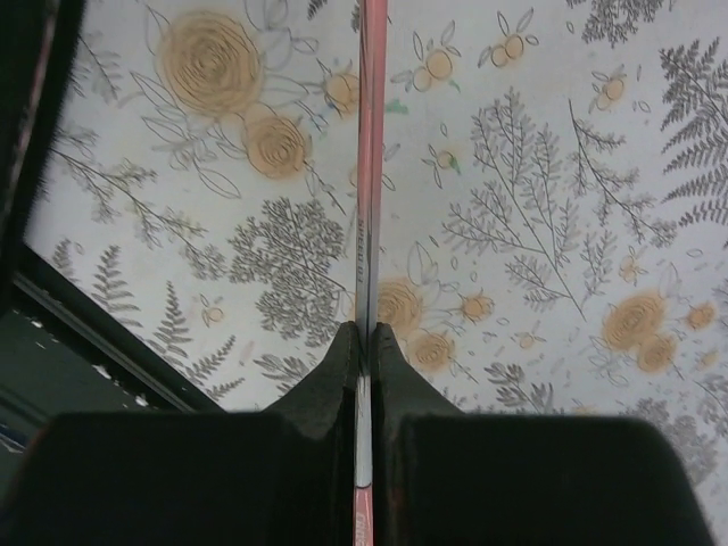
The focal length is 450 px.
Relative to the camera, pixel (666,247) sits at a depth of 27 cm.
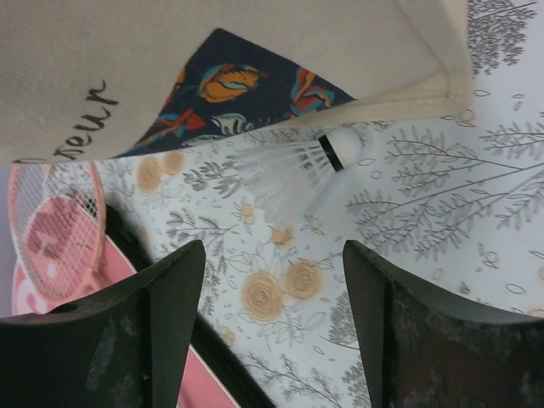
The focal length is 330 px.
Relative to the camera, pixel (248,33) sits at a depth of 11 cm.
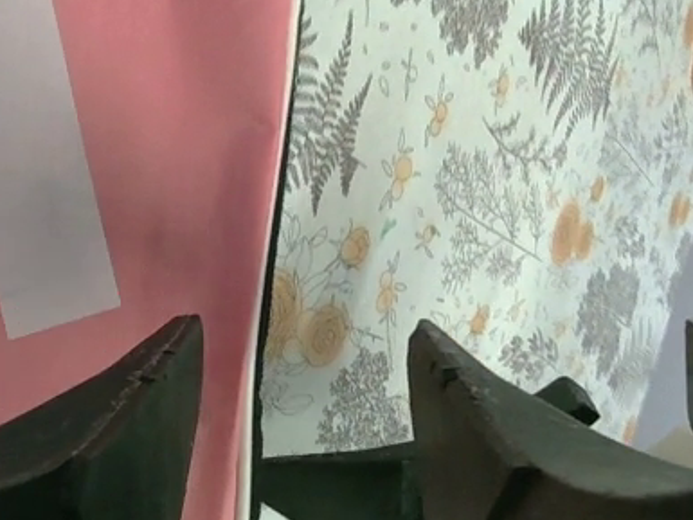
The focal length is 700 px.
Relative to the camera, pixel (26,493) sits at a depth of 6 cm.
